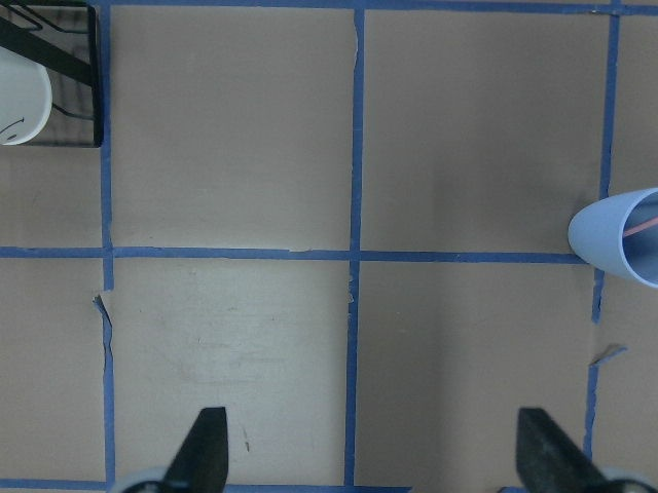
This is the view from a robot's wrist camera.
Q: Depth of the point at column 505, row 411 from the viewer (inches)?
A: It's 18.8 inches away.
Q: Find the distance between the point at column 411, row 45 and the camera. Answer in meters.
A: 0.451 meters or so.
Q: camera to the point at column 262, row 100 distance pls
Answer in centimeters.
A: 45.4 centimeters from the camera.
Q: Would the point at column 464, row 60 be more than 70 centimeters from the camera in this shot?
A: No
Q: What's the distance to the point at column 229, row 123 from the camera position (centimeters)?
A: Estimated at 45.6 centimeters.
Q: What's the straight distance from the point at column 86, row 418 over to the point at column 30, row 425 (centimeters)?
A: The distance is about 5.8 centimeters.
